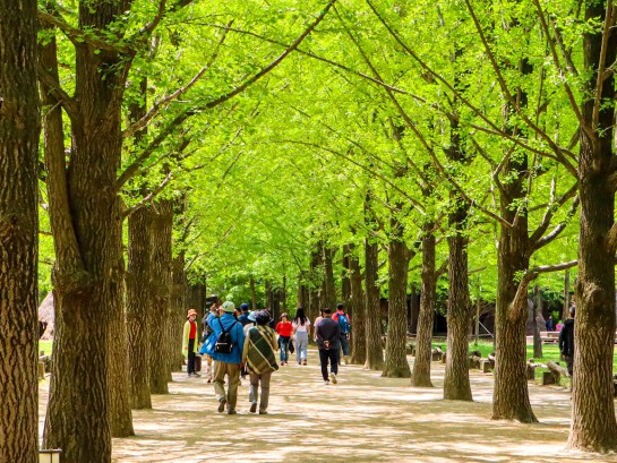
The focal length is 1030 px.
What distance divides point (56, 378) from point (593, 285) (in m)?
6.57

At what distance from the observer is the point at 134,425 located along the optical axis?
52.3 feet

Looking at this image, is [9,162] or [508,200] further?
[508,200]

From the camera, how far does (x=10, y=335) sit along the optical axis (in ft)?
23.1

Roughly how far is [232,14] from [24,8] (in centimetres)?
601

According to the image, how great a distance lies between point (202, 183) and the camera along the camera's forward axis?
20.4 m

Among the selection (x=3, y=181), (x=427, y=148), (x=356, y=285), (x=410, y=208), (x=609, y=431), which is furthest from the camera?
(x=356, y=285)

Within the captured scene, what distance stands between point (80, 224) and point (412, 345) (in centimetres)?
3368

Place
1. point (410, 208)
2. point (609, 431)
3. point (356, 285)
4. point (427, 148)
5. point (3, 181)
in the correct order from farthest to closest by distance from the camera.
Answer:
point (356, 285) → point (410, 208) → point (427, 148) → point (609, 431) → point (3, 181)

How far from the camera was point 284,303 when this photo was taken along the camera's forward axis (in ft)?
179

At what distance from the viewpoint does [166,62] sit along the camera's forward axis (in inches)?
554

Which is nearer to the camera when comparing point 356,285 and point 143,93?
point 143,93

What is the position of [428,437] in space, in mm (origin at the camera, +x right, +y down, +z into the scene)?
(1720, 2953, 14601)

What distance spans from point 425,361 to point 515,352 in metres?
7.73

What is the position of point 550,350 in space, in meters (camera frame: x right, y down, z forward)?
(12.20, 5.99, 51.46)

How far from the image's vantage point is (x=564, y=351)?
28703 mm

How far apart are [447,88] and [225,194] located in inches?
456

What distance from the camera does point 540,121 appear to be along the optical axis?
50.7 ft

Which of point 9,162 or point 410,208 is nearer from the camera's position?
point 9,162

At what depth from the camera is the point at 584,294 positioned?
42.0 ft

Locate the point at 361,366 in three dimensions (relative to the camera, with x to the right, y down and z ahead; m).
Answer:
(1.76, 4.45, 33.71)

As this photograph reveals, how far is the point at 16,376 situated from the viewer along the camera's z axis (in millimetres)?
7024

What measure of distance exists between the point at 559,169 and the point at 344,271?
19425 millimetres
